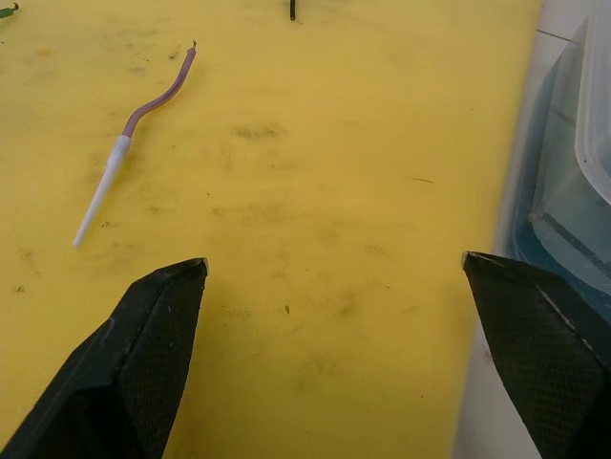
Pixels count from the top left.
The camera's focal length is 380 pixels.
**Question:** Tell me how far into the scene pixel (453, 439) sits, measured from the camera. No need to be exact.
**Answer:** 9 centimetres.

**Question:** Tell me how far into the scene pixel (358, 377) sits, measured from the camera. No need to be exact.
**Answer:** 10 centimetres.

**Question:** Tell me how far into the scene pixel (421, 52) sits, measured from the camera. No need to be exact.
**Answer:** 20 centimetres.

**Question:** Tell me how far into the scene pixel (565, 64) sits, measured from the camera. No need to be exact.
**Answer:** 19 centimetres.

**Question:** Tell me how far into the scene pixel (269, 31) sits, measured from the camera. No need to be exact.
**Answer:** 19 centimetres.

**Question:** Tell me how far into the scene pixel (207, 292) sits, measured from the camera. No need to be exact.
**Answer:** 11 centimetres.

